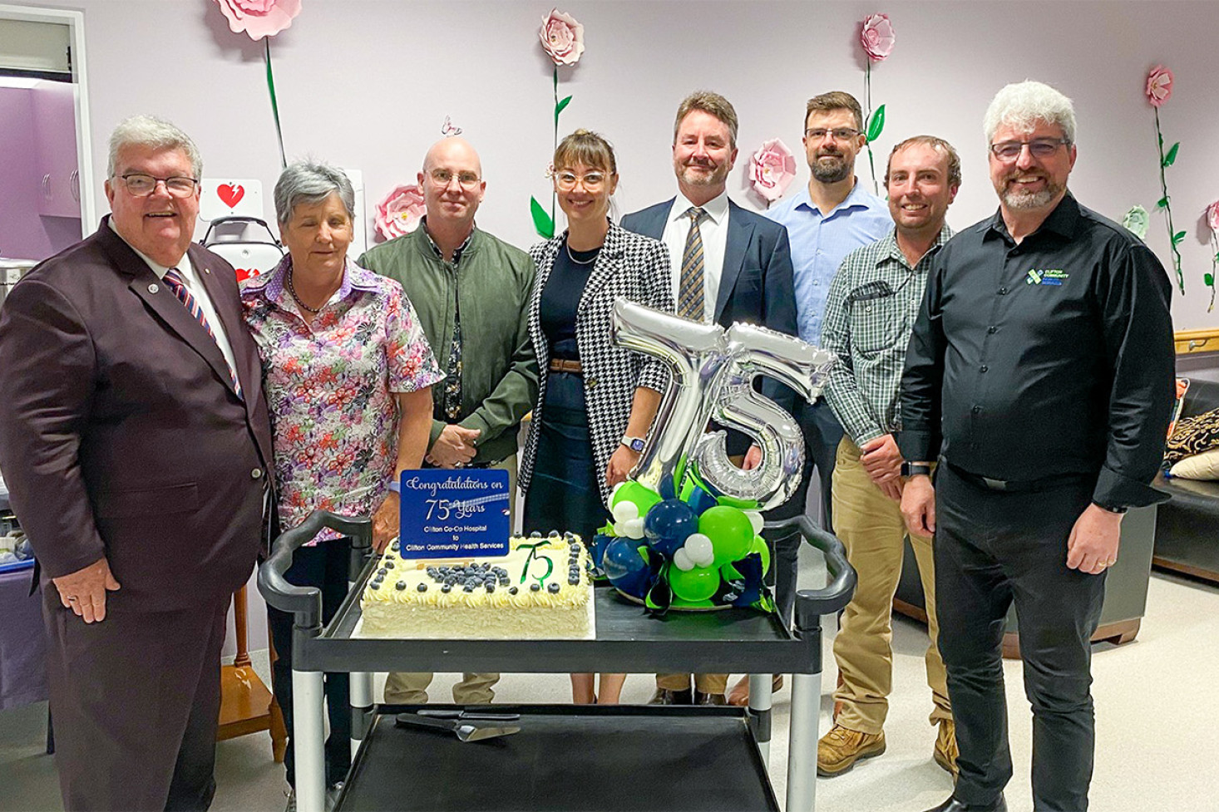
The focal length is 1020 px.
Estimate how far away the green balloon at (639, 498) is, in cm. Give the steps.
Opposite edges: (610, 499), (662, 499)
Real span ≈ 7.9 cm
Span in the image = 662 - 610 = 52 px
Depth = focal length * real span / span in the image = 1020 * 7.9 / 52 = 155.0 cm
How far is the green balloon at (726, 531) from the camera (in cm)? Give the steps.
Opposite edges: (713, 506), (740, 559)
Real span ≈ 8.6 cm
Span in the image = sqrt((740 - 713)^2 + (559 - 506)^2) = 59 px
Depth = focal length * real span / span in the image = 1020 * 8.6 / 59 = 148.7 cm
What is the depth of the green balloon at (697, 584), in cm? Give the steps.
Opposite edges: (669, 581), (720, 581)
Real span ≈ 7.3 cm
Span in the image = 720 - 669 = 51 px
Depth = focal length * real span / span in the image = 1020 * 7.3 / 51 = 146.0 cm
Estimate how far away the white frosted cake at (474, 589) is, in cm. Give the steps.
Opposite edges: (364, 587), (593, 587)
Real span ≈ 31.2 cm
Span in the image = 593 - 364 = 229 px
Depth = focal length * real span / span in the image = 1020 * 31.2 / 229 = 139.0 cm
